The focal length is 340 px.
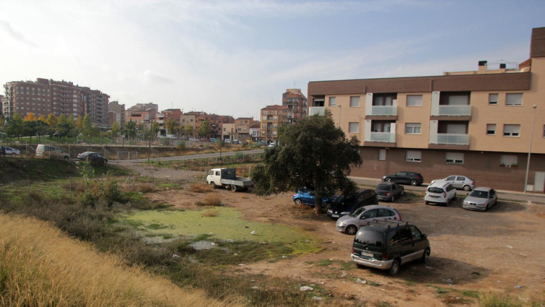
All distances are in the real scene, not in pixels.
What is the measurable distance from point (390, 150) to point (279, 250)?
91.2ft

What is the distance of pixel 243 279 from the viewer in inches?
420

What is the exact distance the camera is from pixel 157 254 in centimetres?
1167

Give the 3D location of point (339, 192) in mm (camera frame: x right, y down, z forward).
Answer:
(4987, 2854, 25375)

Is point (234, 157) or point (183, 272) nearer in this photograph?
point (183, 272)

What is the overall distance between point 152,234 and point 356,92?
1181 inches

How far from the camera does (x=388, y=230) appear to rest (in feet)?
39.0

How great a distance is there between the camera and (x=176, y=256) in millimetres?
12812

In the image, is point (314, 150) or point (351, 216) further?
point (314, 150)

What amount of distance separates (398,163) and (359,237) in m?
28.6

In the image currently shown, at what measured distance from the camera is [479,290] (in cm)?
1042

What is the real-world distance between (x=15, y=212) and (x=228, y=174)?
20.7 m

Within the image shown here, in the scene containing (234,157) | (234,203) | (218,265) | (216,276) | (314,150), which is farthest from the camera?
(234,157)

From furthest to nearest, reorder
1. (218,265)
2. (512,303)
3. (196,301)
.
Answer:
(218,265) > (512,303) > (196,301)

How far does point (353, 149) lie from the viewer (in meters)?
23.8

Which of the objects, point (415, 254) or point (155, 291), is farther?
point (415, 254)

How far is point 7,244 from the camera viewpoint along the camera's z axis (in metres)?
7.55

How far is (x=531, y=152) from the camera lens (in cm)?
3216

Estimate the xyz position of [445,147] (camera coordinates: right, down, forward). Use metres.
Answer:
(17.92, -0.61, 35.50)

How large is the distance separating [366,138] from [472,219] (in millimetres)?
18423

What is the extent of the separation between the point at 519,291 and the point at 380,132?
29972 mm

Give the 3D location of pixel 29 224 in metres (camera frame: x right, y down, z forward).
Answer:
(-8.22, 2.41, 11.62)

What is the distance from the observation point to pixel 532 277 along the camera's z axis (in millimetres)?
11703
